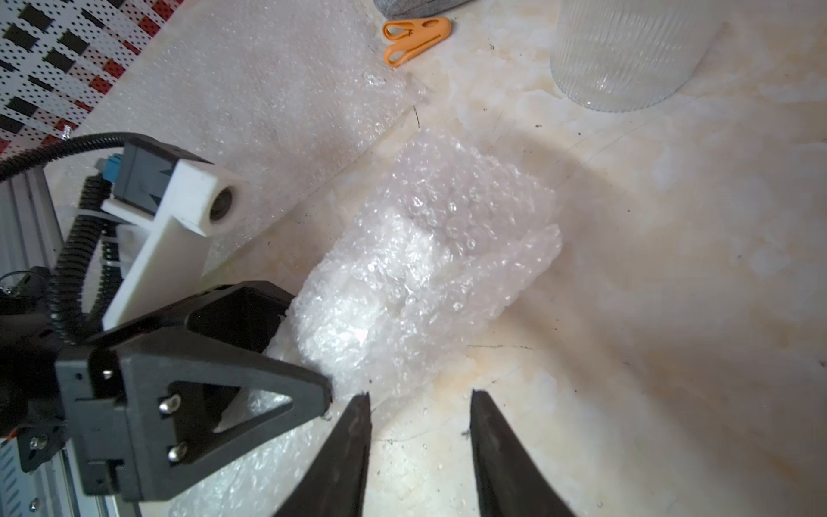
1. Do you know how far the fingertips are from the bubble wrap located at (452,239)?
Options: 0.065 m | 0.036 m | 0.217 m | 0.119 m
0.065 m
2. Fingertips: closer than 0.13 m to the orange clip located at (423,33)?
Options: No | Yes
No
